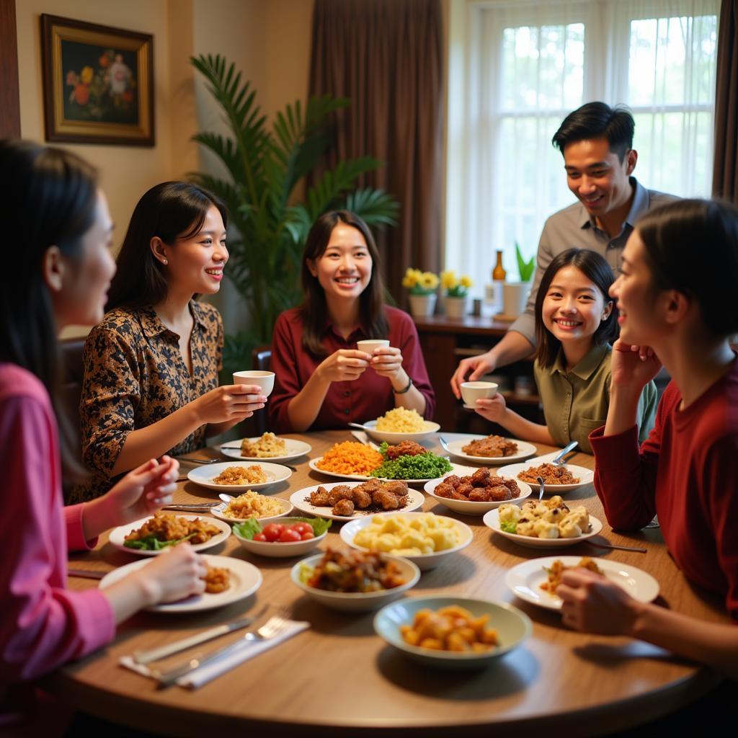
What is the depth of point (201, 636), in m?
1.344
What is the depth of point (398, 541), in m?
1.717
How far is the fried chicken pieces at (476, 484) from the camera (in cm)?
199.5
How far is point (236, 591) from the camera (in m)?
1.521
